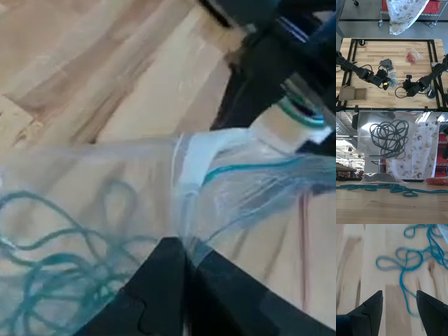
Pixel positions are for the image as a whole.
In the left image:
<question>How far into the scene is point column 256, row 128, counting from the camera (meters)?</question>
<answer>The depth is 0.431 meters.</answer>
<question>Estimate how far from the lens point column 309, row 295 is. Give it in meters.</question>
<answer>0.353 meters from the camera.</answer>
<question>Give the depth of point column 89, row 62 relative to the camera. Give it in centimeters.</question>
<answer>Point column 89, row 62 sits about 36.9 centimeters away.</answer>
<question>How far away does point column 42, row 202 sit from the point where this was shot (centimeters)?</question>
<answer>Depth: 28.2 centimeters.</answer>
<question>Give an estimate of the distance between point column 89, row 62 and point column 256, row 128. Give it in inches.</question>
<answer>It's about 7.0 inches.</answer>
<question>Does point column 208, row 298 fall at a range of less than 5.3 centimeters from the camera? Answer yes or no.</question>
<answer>no</answer>
